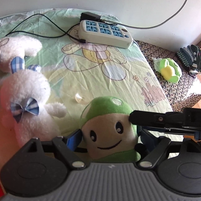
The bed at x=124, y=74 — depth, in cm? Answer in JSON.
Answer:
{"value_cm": 28.3}
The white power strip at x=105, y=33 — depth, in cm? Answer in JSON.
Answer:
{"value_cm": 29.5}
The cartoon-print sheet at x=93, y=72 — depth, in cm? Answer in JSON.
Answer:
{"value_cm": 25.5}
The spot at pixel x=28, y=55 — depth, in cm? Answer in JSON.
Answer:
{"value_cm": 19.7}
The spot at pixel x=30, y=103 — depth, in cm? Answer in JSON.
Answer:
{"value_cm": 12.9}
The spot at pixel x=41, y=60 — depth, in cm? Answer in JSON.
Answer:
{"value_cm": 22.8}
